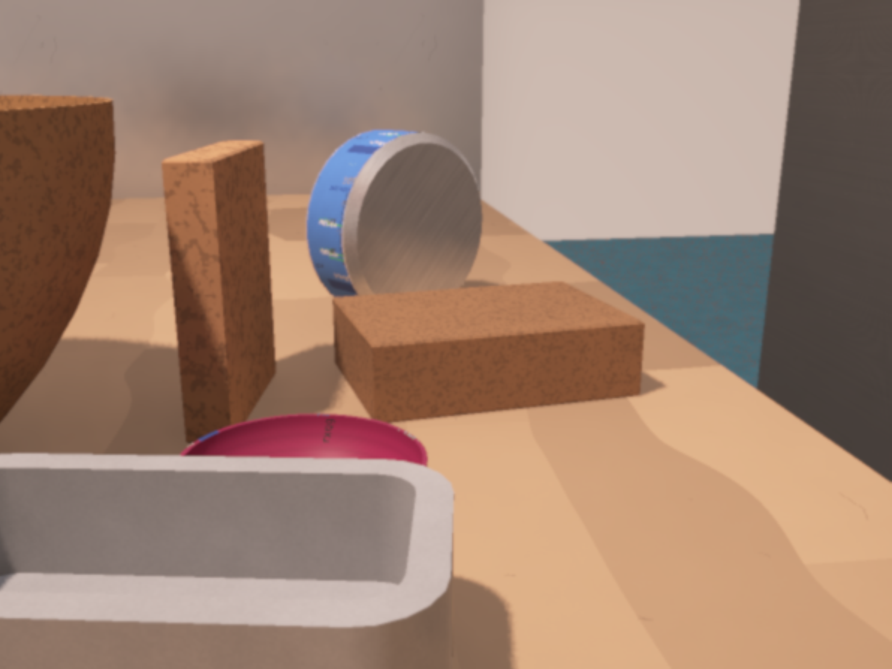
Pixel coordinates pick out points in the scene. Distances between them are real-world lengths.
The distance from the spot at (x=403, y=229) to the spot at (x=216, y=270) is 5.9 inches.
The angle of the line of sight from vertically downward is 74°.
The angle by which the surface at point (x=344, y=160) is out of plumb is 48°.
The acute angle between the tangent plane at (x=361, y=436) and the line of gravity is 21°.
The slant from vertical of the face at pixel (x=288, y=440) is 27°.
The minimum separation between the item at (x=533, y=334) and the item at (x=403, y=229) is 1.4 inches.
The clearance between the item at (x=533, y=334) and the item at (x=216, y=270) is 0.9 inches.
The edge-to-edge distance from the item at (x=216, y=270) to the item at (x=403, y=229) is 2.2 inches.
